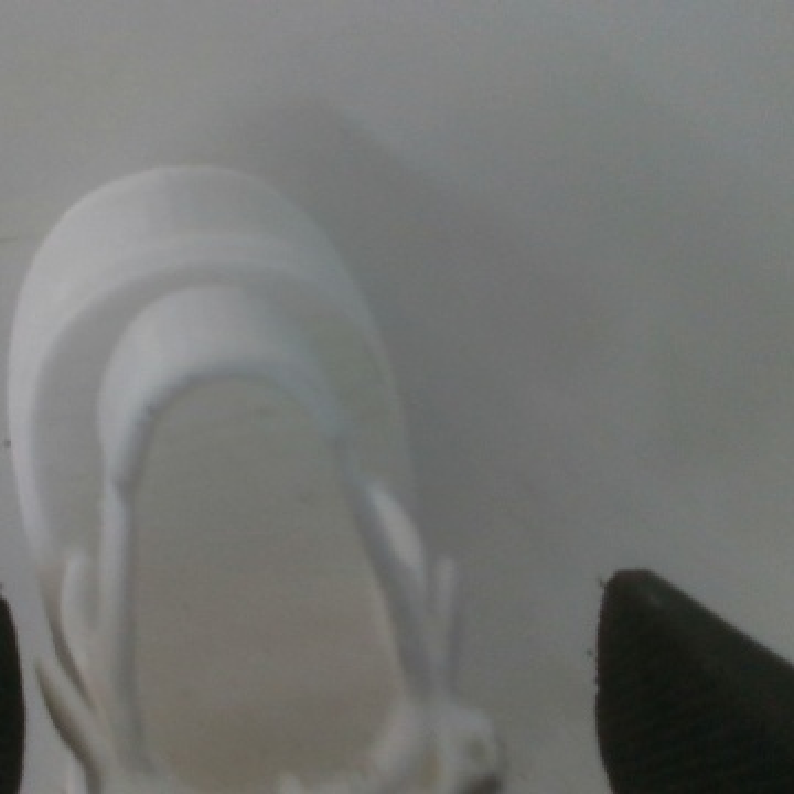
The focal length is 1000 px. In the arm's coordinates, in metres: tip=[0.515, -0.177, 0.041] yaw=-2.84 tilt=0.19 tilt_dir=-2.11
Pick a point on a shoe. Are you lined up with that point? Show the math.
Shoe: at (219, 444)
Where the gripper would land: (309, 603)
Error right in the image ≈ -0.010 m
Error up in the image ≈ 0.021 m
Image right, in the arm's axes = (cos(yaw), sin(yaw)) = (cos(-2.84), sin(-2.84)) = (-0.955, -0.297)
Image up, in the arm's axes = (-sin(yaw), cos(yaw)) = (0.297, -0.955)
Move = error right × image right + error up × image up = -0.010 × (-0.955, -0.297) + 0.021 × (0.297, -0.955) = (0.016, -0.017) m
Target = tip + move = (0.515, -0.177) + (0.016, -0.017) = (0.531, -0.194) m
Length of the move = √(0.016² + (-0.017)²) = 0.023 m
Lined up (within 0.02 m)? 0.023 ≥ 0.02, so no
